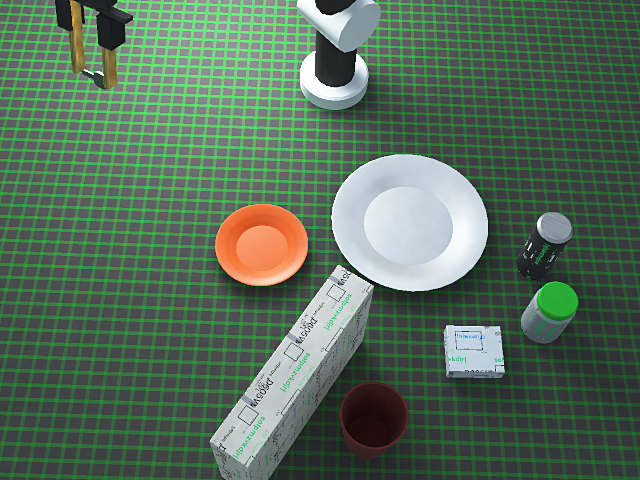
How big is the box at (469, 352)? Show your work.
Actual size: about 8.5 cm
Opposite edges: (445, 352), (502, 352)
Size in the image = 502 - 445 = 57 px
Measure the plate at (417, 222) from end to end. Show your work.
Actual size: about 25.2 cm
Opposite edges: (332, 222), (487, 222)
Size in the image = 487 - 332 = 155 px
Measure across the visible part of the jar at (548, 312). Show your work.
Actual size: about 5.9 cm
Opposite edges: (532, 301), (567, 324)
Size in the image = sqrt((567 - 532)^2 + (324 - 301)^2) = 42 px
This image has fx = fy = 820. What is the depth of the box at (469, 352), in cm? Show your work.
Distance = focal length * actual size / size in the image = 820 * 8.5 / 57 = 122.3 cm
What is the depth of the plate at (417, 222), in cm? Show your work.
Distance = focal length * actual size / size in the image = 820 * 25.2 / 155 = 133.3 cm
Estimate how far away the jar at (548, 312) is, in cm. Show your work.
Distance = focal length * actual size / size in the image = 820 * 5.9 / 42 = 115.2 cm
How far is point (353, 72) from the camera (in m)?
1.44
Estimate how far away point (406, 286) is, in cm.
127.8
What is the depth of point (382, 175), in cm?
138.1
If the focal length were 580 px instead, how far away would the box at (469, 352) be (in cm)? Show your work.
Distance = focal length * actual size / size in the image = 580 * 8.5 / 57 = 86.5 cm
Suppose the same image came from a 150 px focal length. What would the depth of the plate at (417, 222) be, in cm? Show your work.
Distance = focal length * actual size / size in the image = 150 * 25.2 / 155 = 24.4 cm
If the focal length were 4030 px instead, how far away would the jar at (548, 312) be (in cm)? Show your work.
Distance = focal length * actual size / size in the image = 4030 * 5.9 / 42 = 566.1 cm
